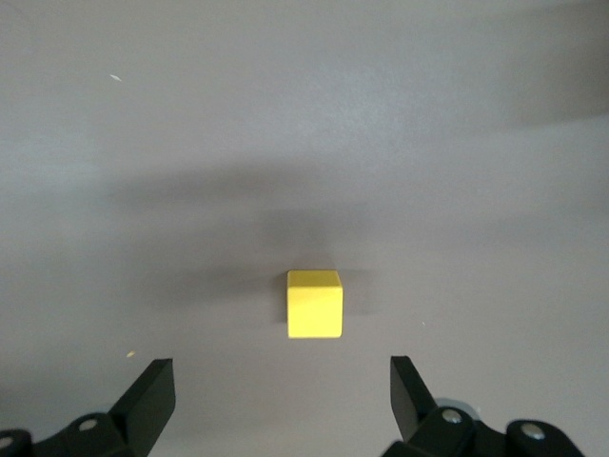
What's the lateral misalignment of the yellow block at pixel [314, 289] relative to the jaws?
Around 19 mm to the right.
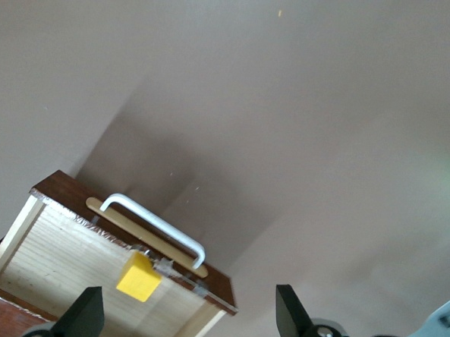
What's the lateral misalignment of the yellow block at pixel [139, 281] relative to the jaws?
Around 87 mm to the left.
